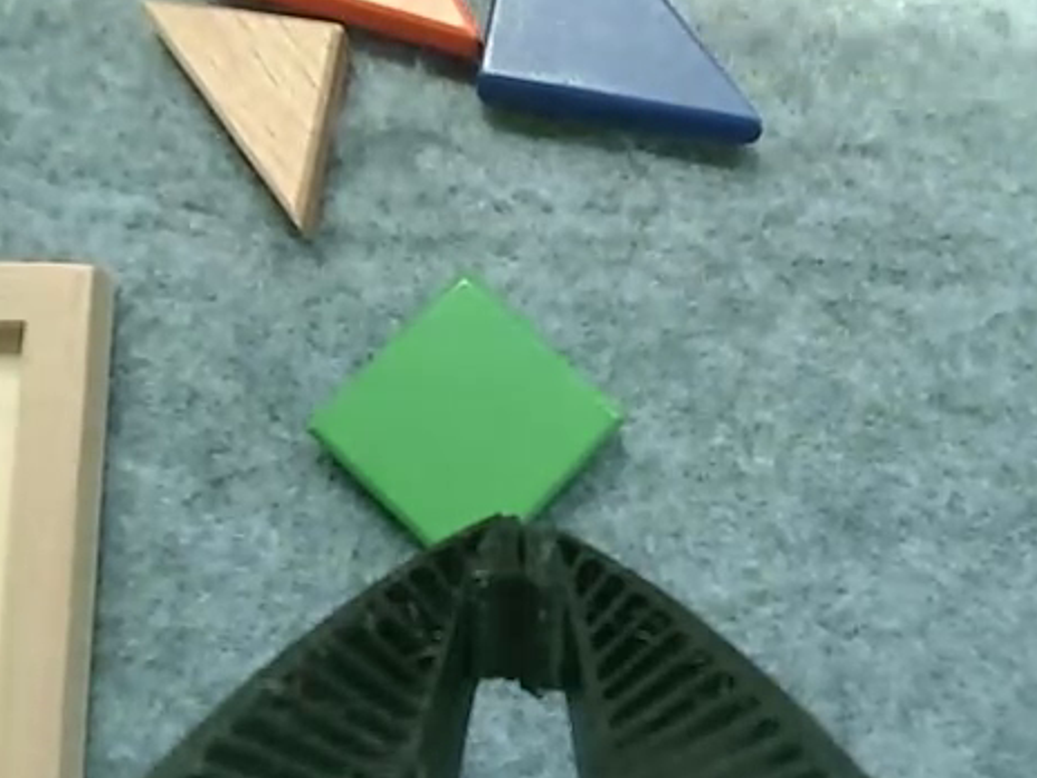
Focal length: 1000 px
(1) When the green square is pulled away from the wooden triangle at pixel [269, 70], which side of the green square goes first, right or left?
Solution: right
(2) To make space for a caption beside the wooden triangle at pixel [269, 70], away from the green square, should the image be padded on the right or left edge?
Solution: left
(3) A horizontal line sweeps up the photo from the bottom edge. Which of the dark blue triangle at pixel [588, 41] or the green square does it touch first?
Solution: the green square
